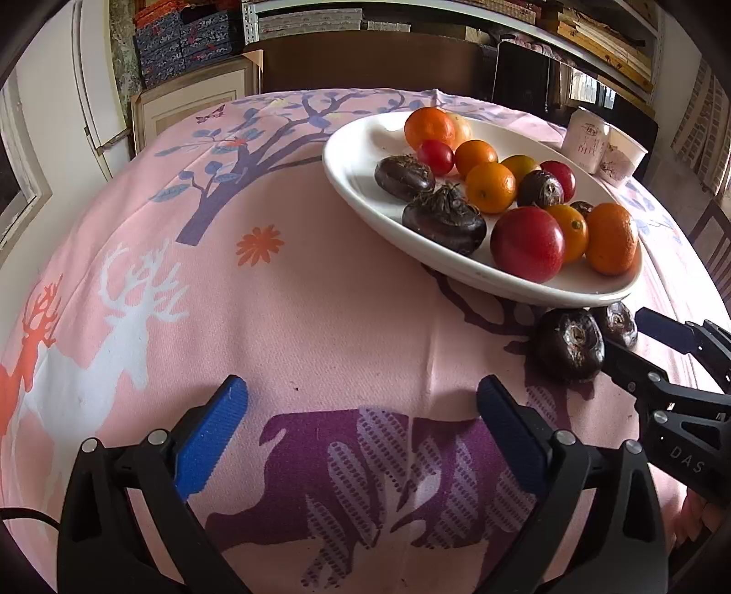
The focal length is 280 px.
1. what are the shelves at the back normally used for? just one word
storage
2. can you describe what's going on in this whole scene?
a table with a pink cloth printed with deer and trees has a white dish of mixed fruit on it, with a couple of dark round items beside the dish. black gripper jaws with blue pads reach in from the bottom, and another gripper marked das is at the right. shelves and stacked boxes are in the background.
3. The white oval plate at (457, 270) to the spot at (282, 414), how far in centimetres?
~9.2 centimetres
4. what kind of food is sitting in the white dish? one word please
fruit
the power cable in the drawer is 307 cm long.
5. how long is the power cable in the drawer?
307 cm
